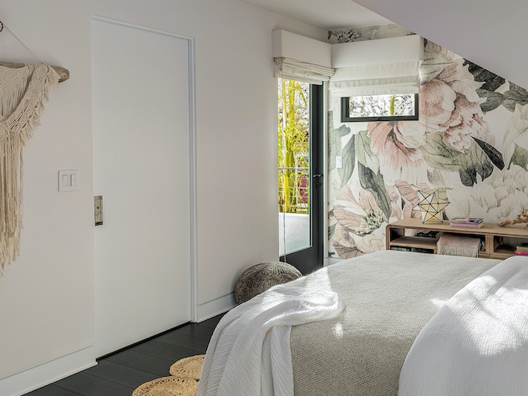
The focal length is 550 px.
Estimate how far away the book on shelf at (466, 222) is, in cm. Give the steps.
Edge pixels: (449, 222), (482, 222)
True size ≈ 26.9 cm
Size in the image = 482 - 449 = 33 px
Depth = focal length × true size / size in the image = 550 × 26.9 / 33 = 448.3 cm
